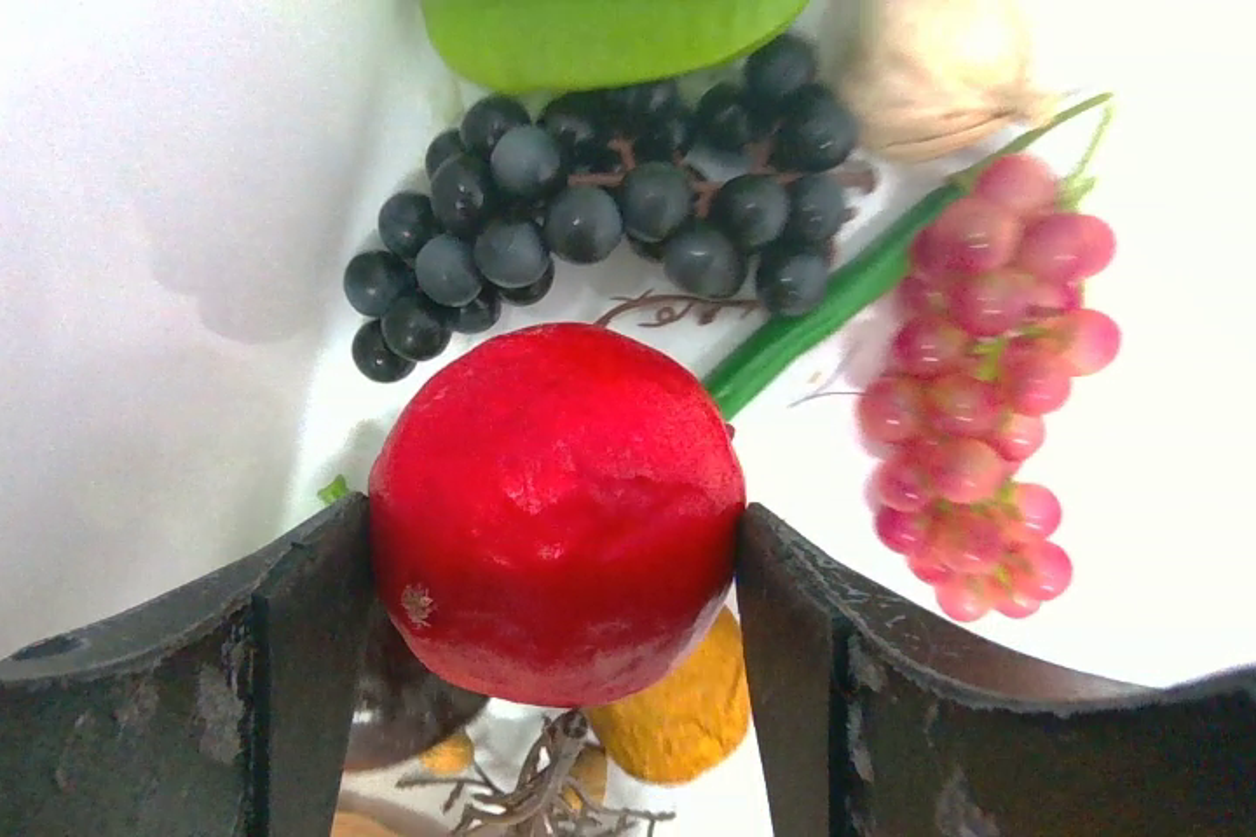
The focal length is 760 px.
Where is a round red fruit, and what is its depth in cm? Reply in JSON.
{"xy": [557, 511], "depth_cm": 11.8}
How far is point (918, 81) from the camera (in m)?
0.182
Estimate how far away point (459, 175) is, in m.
0.181
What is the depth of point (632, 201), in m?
0.177
